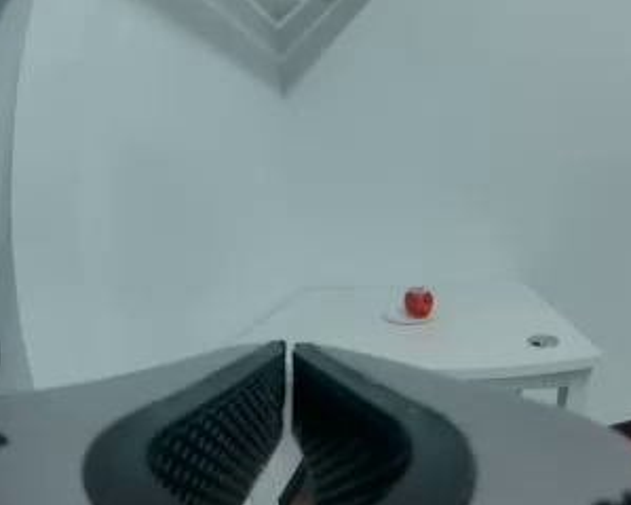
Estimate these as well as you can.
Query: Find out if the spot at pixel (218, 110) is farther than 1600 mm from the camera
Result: no
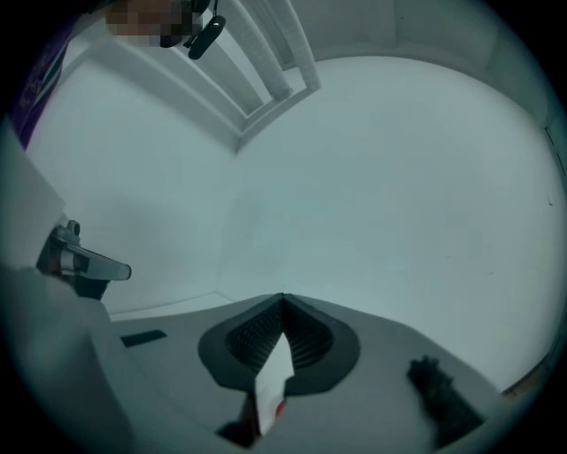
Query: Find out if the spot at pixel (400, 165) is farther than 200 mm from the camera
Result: yes
